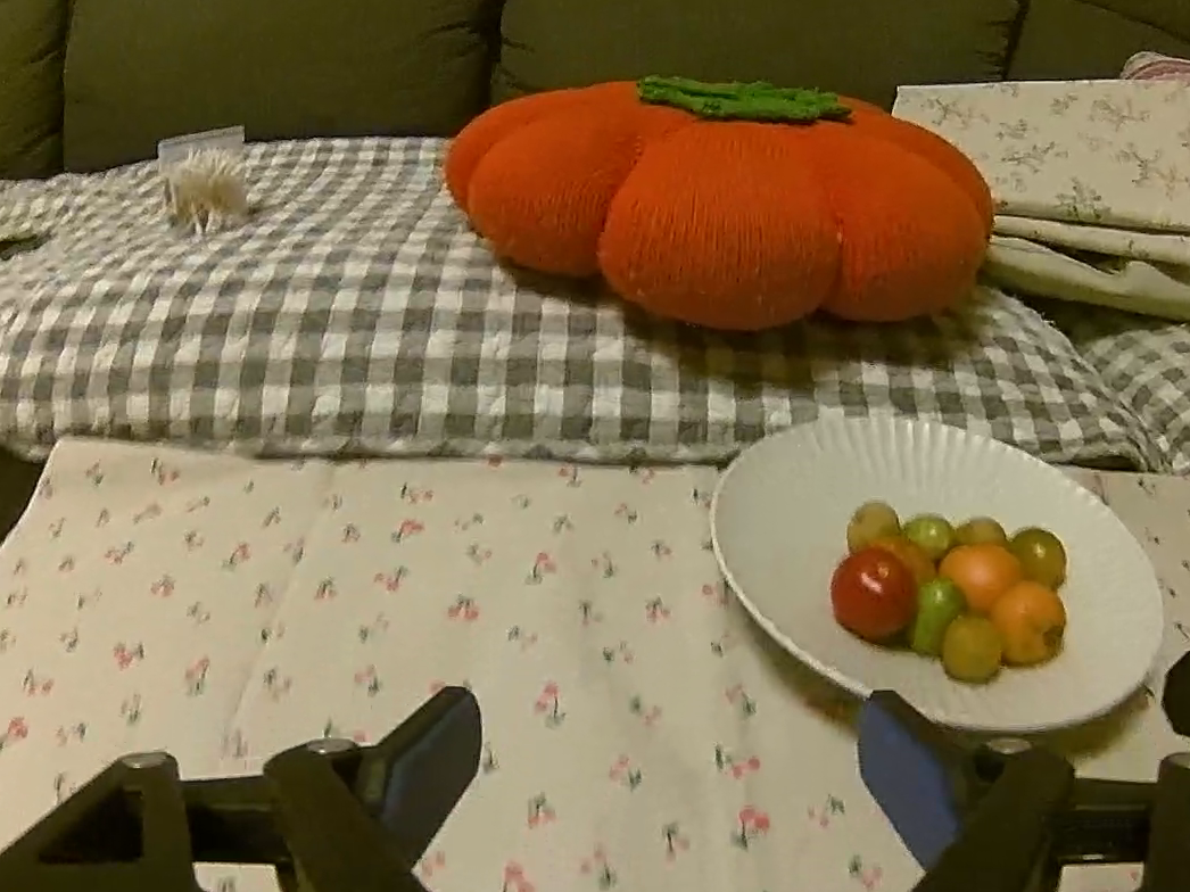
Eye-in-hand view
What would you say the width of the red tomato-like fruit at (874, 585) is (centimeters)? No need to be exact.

4 cm.

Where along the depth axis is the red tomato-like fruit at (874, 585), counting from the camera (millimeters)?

332 mm.

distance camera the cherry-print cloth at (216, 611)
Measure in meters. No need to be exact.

0.34 m.

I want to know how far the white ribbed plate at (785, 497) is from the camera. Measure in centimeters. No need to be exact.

40 cm.

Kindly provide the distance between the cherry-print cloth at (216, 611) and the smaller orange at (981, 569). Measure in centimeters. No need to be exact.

34 cm.

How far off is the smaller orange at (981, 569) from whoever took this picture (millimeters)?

354 mm.

